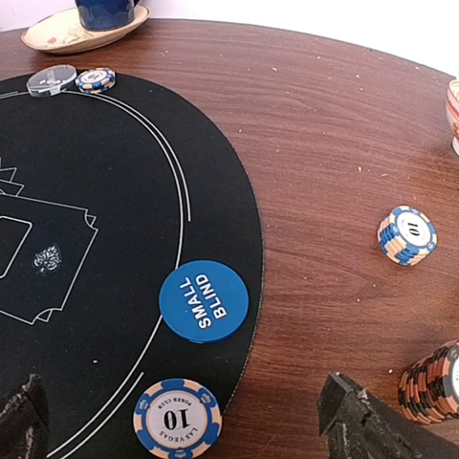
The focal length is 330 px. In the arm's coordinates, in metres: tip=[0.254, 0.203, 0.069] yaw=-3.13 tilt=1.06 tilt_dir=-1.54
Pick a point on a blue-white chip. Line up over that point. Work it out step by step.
Blue-white chip: pixel (178, 415)
Where the gripper would land: (191, 412)
Error right in the image ≈ -0.006 m
Error up in the image ≈ -0.002 m
Image right, in the arm's axes = (cos(yaw), sin(yaw)) = (cos(-3.13), sin(-3.13)) = (-1.000, -0.012)
Image up, in the arm's axes = (-sin(yaw), cos(yaw)) = (0.012, -1.000)
Move = error right * image right + error up * image up = -0.006 * (-1.000, -0.012) + (-0.002) * (0.012, -1.000) = (0.006, 0.002) m
New position = tip + move = (0.254, 0.203) + (0.006, 0.002) = (0.260, 0.205) m
Distance to move = sqrt(0.006^2 + 0.002^2) = 0.006 m
Already lined up (within 0.02 m)? 0.006 < 0.02, so yes
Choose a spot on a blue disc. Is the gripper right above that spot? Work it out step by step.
Blue disc: pixel (203, 294)
Where the gripper would land: (191, 412)
Error right in the image ≈ 0.008 m
Error up in the image ≈ 0.064 m
Image right, in the arm's axes = (cos(yaw), sin(yaw)) = (cos(-3.13), sin(-3.13)) = (-1.000, -0.012)
Image up, in the arm's axes = (-sin(yaw), cos(yaw)) = (0.012, -1.000)
Move = error right * image right + error up * image up = 0.008 * (-1.000, -0.012) + 0.064 * (0.012, -1.000) = (-0.007, -0.064) m
New position = tip + move = (0.254, 0.203) + (-0.007, -0.064) = (0.247, 0.139) m
Distance to move = sqrt((-0.007)^2 + (-0.064)^2) = 0.064 m
Lined up (within 0.02 m)? 0.064 >= 0.02, so no
